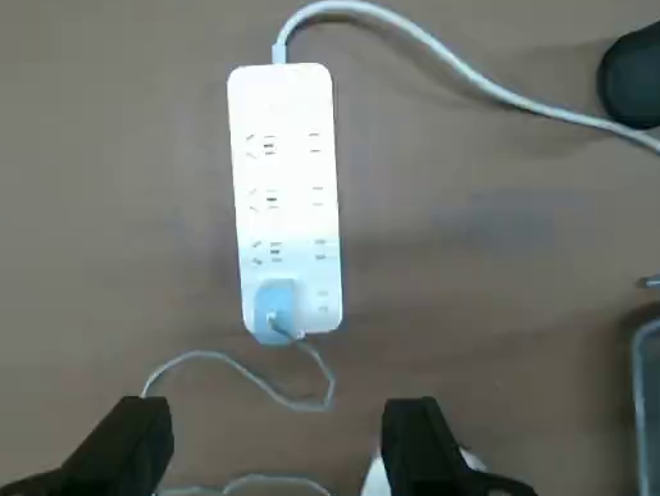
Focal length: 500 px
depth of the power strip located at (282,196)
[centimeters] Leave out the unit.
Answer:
38.2
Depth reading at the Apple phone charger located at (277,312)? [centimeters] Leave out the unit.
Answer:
37.4
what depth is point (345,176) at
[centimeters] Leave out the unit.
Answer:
40.5
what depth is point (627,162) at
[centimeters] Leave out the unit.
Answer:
42.3
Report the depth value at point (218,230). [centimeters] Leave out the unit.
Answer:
40.3
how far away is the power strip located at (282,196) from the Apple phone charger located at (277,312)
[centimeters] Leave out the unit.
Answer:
8.8
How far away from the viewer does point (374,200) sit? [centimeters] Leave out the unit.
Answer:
40.9
